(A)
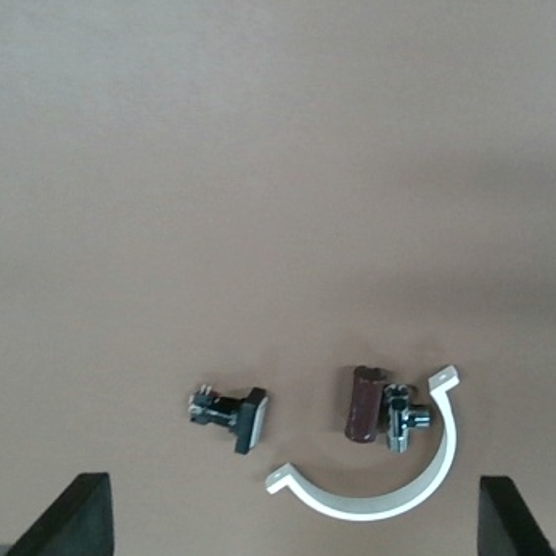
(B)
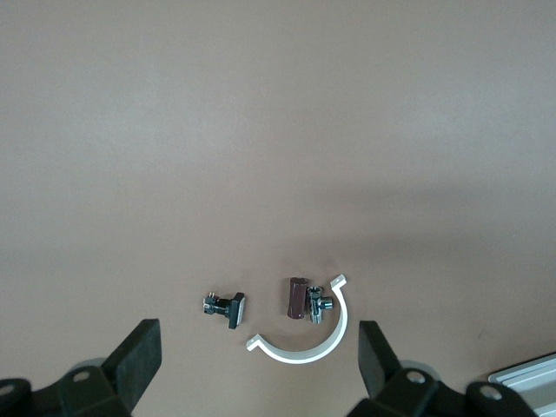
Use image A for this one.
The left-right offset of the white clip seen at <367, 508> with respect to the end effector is 4 cm to the right.
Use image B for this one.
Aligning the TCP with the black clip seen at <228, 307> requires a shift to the left.
